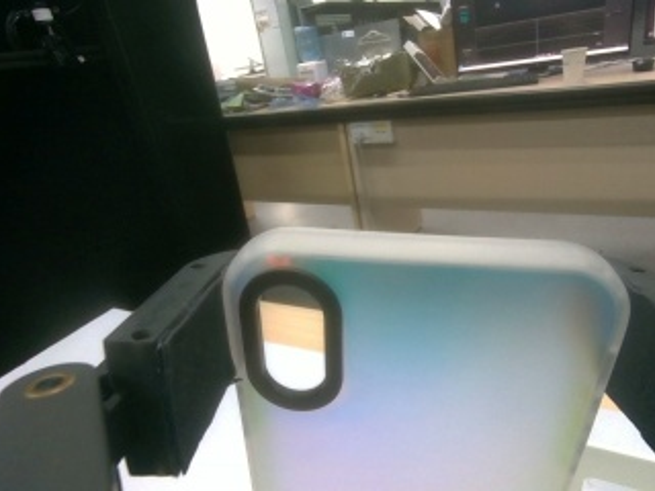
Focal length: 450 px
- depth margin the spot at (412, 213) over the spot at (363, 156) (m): 0.51
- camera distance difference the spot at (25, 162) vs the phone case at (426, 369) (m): 1.13
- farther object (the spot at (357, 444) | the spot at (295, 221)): spot at (295, 221)
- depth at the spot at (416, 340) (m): 0.08
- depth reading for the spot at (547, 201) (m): 1.46
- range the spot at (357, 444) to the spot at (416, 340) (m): 0.03
